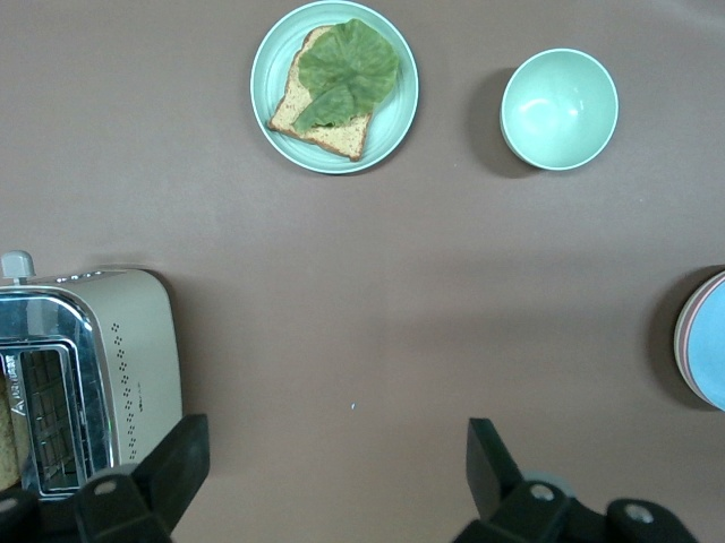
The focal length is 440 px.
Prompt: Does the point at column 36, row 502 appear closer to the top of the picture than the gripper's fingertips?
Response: no

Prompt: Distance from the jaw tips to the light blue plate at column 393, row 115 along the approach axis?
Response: roughly 38.7 cm

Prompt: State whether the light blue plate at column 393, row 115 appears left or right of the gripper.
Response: right

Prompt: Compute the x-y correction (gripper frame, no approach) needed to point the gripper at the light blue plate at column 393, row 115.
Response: right 4.3 cm, up 22.4 cm

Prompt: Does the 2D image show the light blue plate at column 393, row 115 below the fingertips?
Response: no

